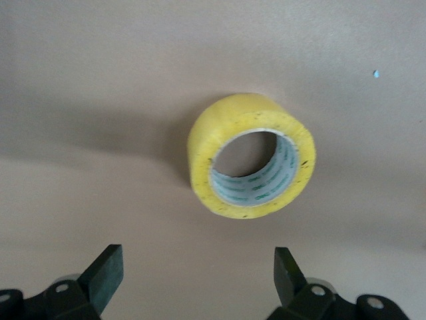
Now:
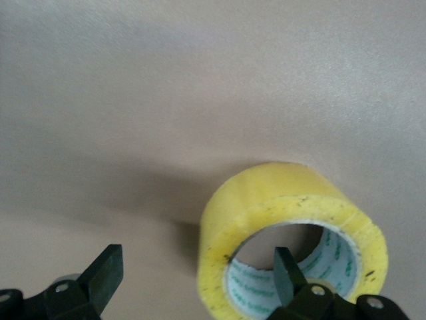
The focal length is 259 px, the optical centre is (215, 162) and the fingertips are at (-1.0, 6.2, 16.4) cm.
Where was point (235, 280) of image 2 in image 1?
[216, 182]
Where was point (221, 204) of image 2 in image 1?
[202, 125]
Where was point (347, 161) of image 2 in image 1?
[291, 89]
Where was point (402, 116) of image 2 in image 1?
[328, 52]
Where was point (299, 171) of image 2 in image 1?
[256, 97]
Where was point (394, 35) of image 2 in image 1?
out of view
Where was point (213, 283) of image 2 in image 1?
[202, 179]
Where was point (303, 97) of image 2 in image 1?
[257, 41]
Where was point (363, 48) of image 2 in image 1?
[298, 0]
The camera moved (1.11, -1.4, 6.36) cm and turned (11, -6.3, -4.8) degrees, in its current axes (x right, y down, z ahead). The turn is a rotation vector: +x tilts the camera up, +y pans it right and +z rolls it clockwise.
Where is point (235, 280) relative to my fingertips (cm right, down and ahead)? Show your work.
Same point in image 1: (216, 182)
Lens distortion: small
With the camera's turn undone = (216, 182) rotated by (-11, 6.3, 4.8) degrees = (241, 235)
Shift in y = 235 - 280 = -45 px
Pixels from centre = 235 - 162 = 73 px
Depth = (focal length × move down - pixels from centre × move ahead) / shift = (259 × (-1.4) - 73 × 6.36) / (-45) = (-362.6 - 464.28) / (-45) = -826.88 / (-45) = 18.4 cm
Right of the camera = (x - centre x) × depth / focal length = (235 - 215) × 18.4 / 259 = 1.4 cm
Down from the camera = (y - centre y) × depth / focal length = (280 - 162) × 18.4 / 259 = 8.4 cm
Offset = (right, down, depth) - fingertips = (1.4, 8.4, 18.4) - (-1.0, 6.2, 16.4) = (2.4, 2.2, 2.0) cm
Between the fingers? no
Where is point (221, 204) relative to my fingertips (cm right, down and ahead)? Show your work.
Same point in image 1: (202, 125)
Lens distortion: small
With the camera's turn undone = (202, 125) rotated by (-11, 6.3, 4.8) degrees = (232, 175)
Shift in y = 175 - 204 = -29 px
Pixels from centre = 175 - 162 = 13 px
Depth = (focal length × move down - pixels from centre × move ahead) / shift = (259 × (-1.4) - 13 × 6.36) / (-29) = (-362.6 - 82.68) / (-29) = -445.28 / (-29) = 15.4 cm
Right of the camera = (x - centre x) × depth / focal length = (221 - 215) × 15.4 / 259 = 0.4 cm
Down from the camera = (y - centre y) × depth / focal length = (204 - 162) × 15.4 / 259 = 2.5 cm
Offset = (right, down, depth) - fingertips = (0.4, 2.5, 15.4) - (-1.0, 6.2, 16.4) = (1.4, -3.7, -1.0) cm
Between the fingers? no
